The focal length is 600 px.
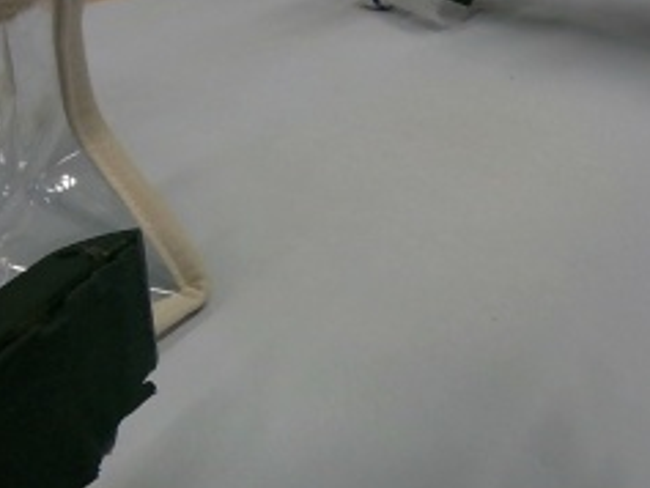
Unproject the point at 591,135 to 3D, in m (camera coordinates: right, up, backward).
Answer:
(0.136, 0.056, -0.291)

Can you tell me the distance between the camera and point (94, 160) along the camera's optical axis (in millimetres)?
199

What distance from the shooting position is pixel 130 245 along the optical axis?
9.0 centimetres

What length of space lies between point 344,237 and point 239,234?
0.132 feet

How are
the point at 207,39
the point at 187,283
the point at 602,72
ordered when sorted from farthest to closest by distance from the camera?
the point at 207,39 → the point at 602,72 → the point at 187,283

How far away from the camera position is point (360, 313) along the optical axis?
200 mm

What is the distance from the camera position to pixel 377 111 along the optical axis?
314mm

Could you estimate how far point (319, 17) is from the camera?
0.432 m

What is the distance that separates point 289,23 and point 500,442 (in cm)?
34.8

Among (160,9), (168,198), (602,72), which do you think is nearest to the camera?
(168,198)

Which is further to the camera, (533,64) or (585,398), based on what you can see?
(533,64)

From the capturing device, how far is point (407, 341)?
0.623ft

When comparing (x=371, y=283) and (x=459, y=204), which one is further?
(x=459, y=204)

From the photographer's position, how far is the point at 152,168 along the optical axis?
0.277 m

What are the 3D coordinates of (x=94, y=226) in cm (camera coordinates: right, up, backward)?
(-8.9, 0.7, -24.4)

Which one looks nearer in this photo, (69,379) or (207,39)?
(69,379)

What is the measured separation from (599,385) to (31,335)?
0.158m

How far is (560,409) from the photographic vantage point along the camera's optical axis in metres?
0.167

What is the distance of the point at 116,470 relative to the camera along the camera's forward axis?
160mm

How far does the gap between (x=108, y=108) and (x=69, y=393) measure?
10.98 inches

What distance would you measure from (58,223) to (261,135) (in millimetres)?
100

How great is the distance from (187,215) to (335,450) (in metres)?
0.123

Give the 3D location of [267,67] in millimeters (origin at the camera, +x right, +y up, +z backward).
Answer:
(-34, 108, -365)
